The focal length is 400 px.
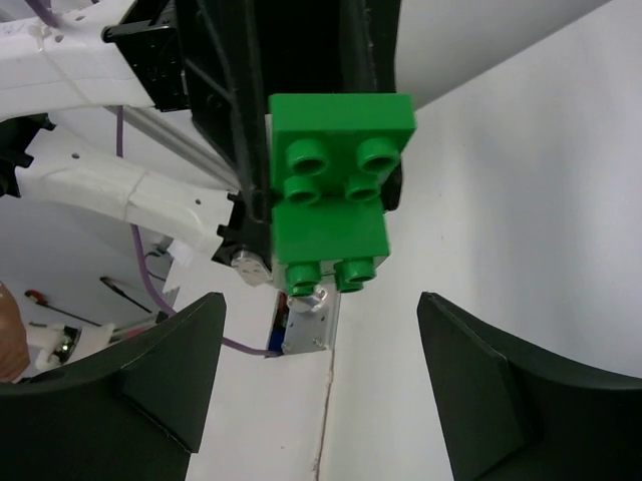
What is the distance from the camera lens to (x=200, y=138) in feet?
2.48

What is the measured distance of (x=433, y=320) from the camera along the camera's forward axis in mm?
130

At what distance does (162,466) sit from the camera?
92 millimetres

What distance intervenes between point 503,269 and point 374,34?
11.70 inches

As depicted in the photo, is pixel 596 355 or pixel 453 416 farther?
pixel 596 355

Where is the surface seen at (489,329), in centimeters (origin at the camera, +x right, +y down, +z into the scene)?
(4.2, 2.2, 10.4)

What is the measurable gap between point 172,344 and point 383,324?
1.169 feet

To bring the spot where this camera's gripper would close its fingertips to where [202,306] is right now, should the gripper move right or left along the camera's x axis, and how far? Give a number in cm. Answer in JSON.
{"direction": "left", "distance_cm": 3.8}

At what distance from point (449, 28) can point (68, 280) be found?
180.1 centimetres

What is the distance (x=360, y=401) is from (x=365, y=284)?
0.14m

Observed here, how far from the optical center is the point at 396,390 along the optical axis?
386 mm

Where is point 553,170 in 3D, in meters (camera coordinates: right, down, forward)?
(0.214, -0.071, 0.373)

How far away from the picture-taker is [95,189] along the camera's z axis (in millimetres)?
371

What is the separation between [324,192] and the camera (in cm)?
10.6

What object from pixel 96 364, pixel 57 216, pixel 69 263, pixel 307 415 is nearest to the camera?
pixel 96 364

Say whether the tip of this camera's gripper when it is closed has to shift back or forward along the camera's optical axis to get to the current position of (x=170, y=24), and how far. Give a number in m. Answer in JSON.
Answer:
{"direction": "forward", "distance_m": 0.080}

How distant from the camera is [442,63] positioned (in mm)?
606

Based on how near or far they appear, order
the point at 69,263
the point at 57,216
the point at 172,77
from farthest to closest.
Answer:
the point at 69,263, the point at 57,216, the point at 172,77

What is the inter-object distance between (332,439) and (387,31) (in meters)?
0.40

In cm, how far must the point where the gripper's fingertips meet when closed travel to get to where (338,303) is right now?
35.7

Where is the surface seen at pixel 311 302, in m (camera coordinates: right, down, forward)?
(-0.022, 0.073, 0.511)

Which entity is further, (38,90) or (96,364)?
(38,90)

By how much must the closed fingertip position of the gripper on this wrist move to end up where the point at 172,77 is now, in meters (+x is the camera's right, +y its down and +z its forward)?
(-0.097, -0.128, 0.100)

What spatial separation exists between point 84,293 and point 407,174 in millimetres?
1816

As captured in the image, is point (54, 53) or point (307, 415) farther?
point (307, 415)

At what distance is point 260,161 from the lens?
107 millimetres

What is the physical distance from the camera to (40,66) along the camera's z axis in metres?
0.26
